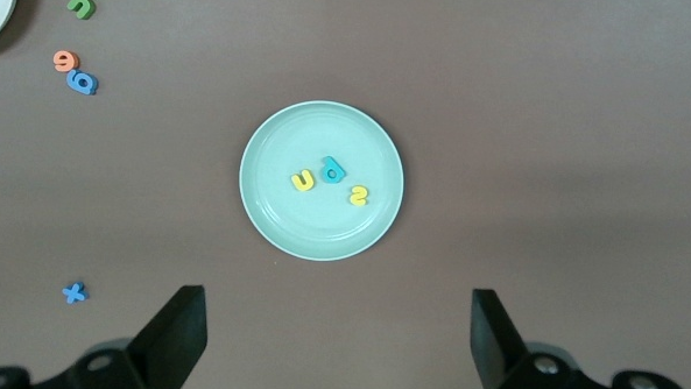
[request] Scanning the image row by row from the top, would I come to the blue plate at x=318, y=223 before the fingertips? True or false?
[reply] true
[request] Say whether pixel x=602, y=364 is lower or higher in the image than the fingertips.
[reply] lower
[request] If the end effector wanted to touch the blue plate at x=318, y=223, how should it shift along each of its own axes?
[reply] left: 5.4 cm; down: 9.9 cm; forward: 40.1 cm
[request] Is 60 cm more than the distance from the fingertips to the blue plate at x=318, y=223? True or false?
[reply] true
